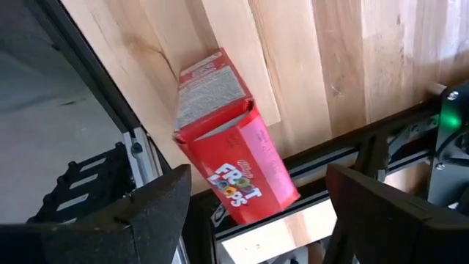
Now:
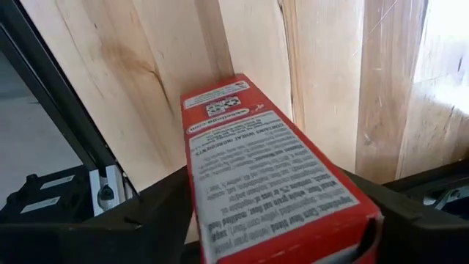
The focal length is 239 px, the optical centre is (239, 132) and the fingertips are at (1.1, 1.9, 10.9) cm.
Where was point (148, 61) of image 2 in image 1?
[155, 44]
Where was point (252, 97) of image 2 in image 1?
[221, 61]
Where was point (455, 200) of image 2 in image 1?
[417, 134]
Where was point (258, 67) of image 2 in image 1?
[235, 41]
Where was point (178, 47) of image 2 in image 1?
[175, 31]
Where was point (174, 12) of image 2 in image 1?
[169, 6]
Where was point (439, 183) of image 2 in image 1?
[400, 121]
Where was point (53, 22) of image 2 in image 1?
[90, 24]
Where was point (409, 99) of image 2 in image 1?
[362, 52]
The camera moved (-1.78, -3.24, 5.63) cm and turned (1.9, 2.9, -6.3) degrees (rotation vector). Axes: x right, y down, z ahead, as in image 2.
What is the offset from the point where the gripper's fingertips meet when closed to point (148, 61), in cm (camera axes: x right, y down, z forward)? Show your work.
Match in image 1: (155, 44)
Lens distortion: small
Without the rotation = (155, 44) rotated by (-1.9, -2.9, 6.3) degrees = (152, 42)
Shift in y = 42 − 61 = -19 px
Pixels from centre = 42 − 132 = -90 px
Depth = (focal length × move down − pixels from centre × move ahead) ÷ shift = (239 × (-3.24) − (-90) × 5.63) ÷ (-19) = (-774.36 − (-506.7)) ÷ (-19) = -267.66 ÷ (-19) = 14.1 cm
Right of the camera = (x − centre x) × depth ÷ focal length = (148 − 239) × 14.1 ÷ 239 = -5.4 cm
Down from the camera = (y − centre y) × depth ÷ focal length = (61 − 132) × 14.1 ÷ 239 = -4.2 cm
Offset = (right, down, depth) − fingertips = (-5.4, -4.2, 14.1) − (1.1, 1.9, 10.9) = (-6.5, -6.1, 3.2) cm
Would the fingertips close on that exact spot? no
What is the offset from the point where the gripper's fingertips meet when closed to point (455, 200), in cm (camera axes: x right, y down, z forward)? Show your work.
Match in image 1: (417, 134)
Lens distortion: small
Without the rotation = (417, 134) rotated by (-1.9, -2.9, 6.3) degrees = (398, 160)
Shift in x = 398 − 455 = -57 px
Pixels from centre = 398 − 239 = 159 px
Depth = (focal length × move right − pixels from centre × move ahead) ÷ shift = (239 × (-1.78) − 159 × 5.63) ÷ (-57) = (-425.42 − 895.17) ÷ (-57) = -1320.59 ÷ (-57) = 23.2 cm
Right of the camera ≈ 21.3 cm
Down from the camera ≈ 6.7 cm
Offset = (right, down, depth) − fingertips = (21.3, 6.7, 23.2) − (1.1, 1.9, 10.9) = (20.2, 4.8, 12.3) cm
Would the fingertips close on that exact spot? no
